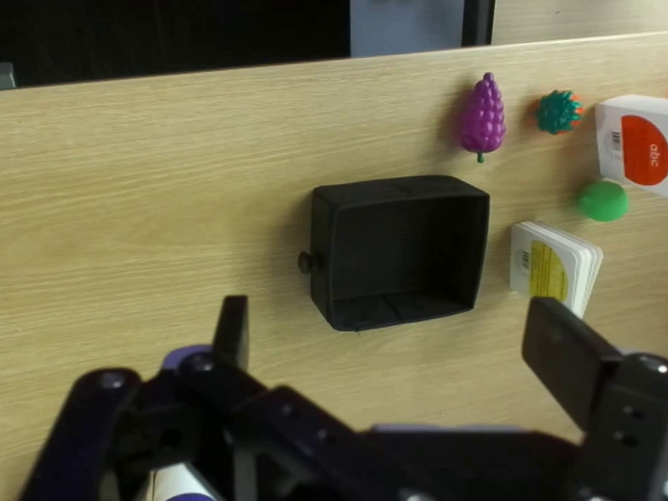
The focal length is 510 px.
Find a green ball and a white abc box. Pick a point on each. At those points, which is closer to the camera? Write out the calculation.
Green ball: pixel (602, 197), depth: about 59.0 cm
White abc box: pixel (652, 129), depth: about 51.4 cm
Depths: 51.4 < 59.0
Answer: white abc box
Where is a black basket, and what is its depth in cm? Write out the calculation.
Pixel: (392, 263)
Edges: (298, 261), (485, 244)
Apparent size = sqrt((485 - 298)^2 + (261 - 244)^2) = 188 px
True size: about 19.9 cm
Depth = focal length * true size / apparent size = 510 * 19.9 / 188 = 54.0 cm
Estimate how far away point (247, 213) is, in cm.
52.5
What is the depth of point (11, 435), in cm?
55.5
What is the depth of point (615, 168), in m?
0.586
